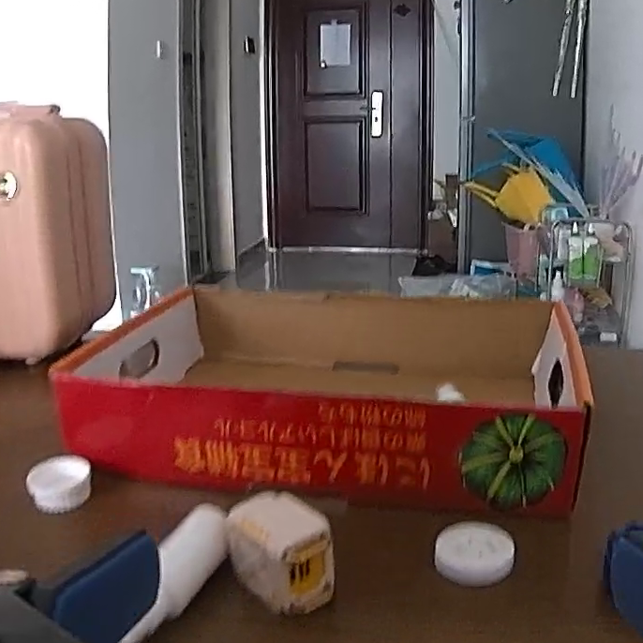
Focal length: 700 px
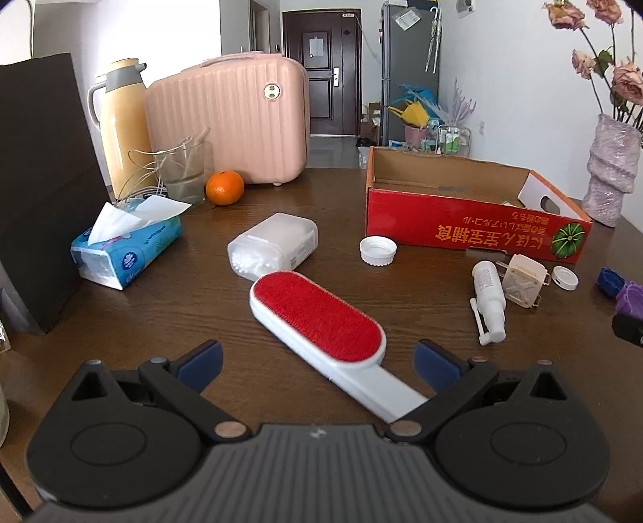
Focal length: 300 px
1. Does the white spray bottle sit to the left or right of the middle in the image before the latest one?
left
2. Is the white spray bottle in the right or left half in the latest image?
right
